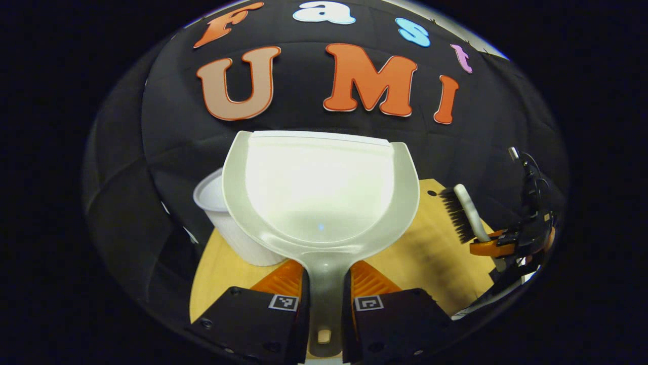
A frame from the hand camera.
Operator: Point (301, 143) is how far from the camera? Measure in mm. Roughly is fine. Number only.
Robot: 165
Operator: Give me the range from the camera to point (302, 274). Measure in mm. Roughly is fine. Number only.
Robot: 97
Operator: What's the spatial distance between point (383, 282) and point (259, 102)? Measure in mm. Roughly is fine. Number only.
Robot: 435
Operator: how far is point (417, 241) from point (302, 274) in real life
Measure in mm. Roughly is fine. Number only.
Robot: 388
